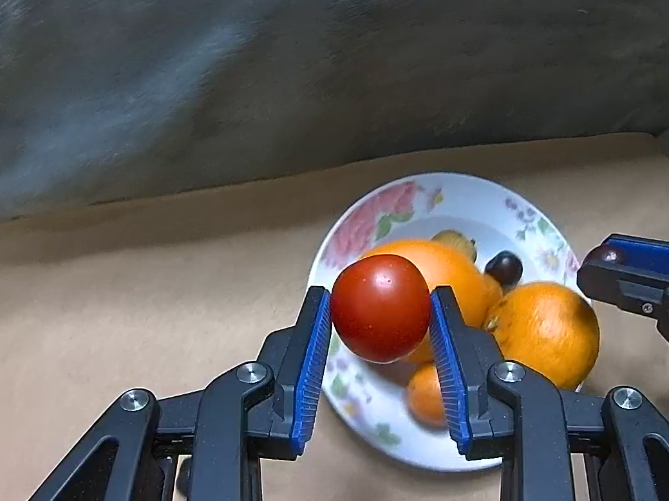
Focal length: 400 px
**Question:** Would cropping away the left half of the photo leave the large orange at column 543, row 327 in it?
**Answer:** yes

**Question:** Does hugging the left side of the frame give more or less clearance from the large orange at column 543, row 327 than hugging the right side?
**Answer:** more

